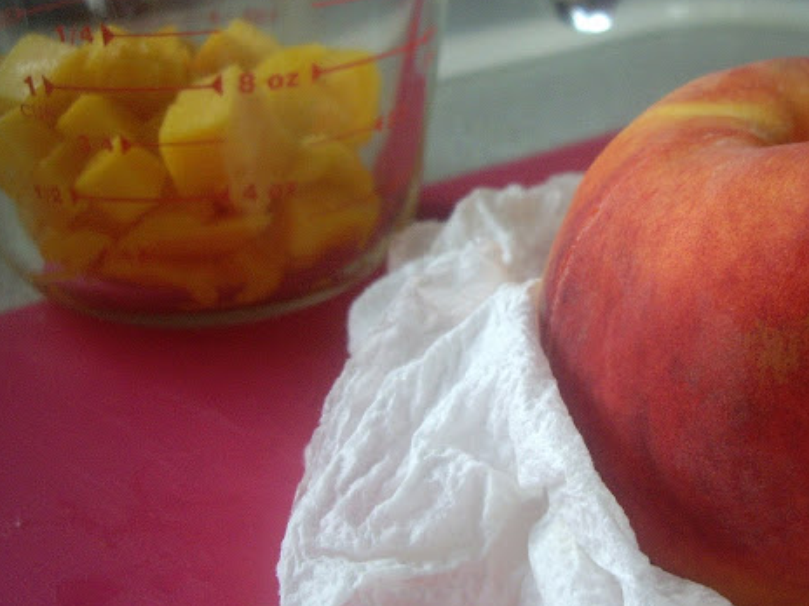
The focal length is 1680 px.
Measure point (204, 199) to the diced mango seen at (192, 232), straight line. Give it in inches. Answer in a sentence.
The 3D distance between point (204, 199) and the diced mango seen at (192, 232) comes to 0.3 in.
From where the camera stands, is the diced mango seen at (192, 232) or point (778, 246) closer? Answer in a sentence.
The diced mango seen at (192, 232) and point (778, 246) differ in depth, and the closer of them is point (778, 246).
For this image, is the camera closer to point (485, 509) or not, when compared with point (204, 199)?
yes
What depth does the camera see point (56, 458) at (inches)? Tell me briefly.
The photo places point (56, 458) at a depth of 12.3 in.
